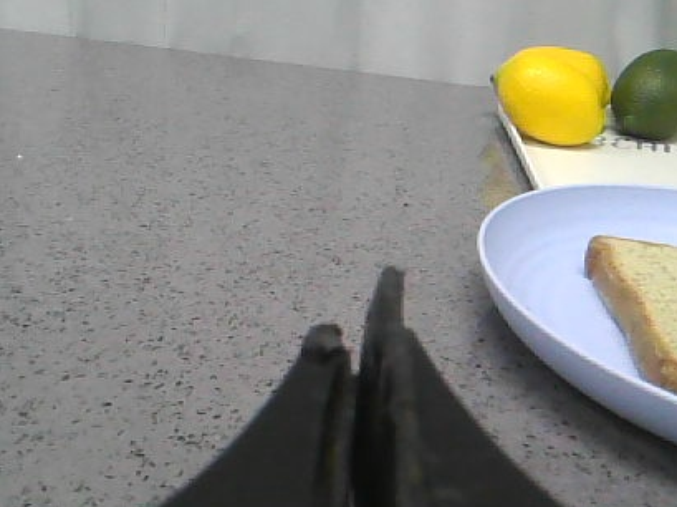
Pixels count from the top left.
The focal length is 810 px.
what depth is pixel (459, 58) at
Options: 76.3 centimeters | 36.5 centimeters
76.3 centimeters
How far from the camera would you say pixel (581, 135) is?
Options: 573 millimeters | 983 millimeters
573 millimeters
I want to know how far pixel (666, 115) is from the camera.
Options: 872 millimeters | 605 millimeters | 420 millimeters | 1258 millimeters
605 millimeters
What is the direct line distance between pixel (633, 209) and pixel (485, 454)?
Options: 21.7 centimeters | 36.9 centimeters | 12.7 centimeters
36.9 centimeters
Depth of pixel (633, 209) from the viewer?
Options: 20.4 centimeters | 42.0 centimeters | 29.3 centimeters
42.0 centimeters
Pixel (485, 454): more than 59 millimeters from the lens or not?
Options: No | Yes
Yes
